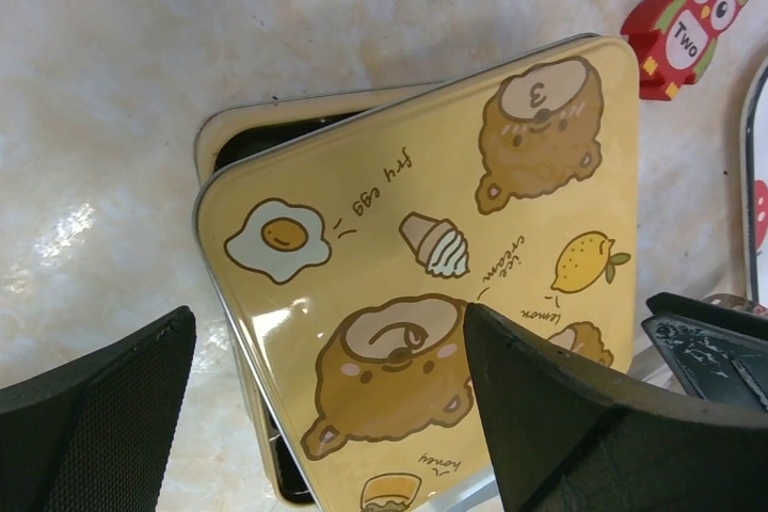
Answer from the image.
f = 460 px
(1) If the hand keeps moving straight where it points, how far until the fingertips are level with the lid @ (x=449, y=203)?
Options: 45 mm | 27 mm
Solution: 45 mm
(2) can u tell if the small red owl block is left or right of gripper
Options: left | right
Solution: right
(3) to reach the lid @ (x=449, y=203) do the jaws go right?
Options: Yes | No
Solution: Yes
(4) find the forward offset of the small red owl block from the fingertips along the tool axis
Options: 169 mm | 82 mm
Solution: 169 mm
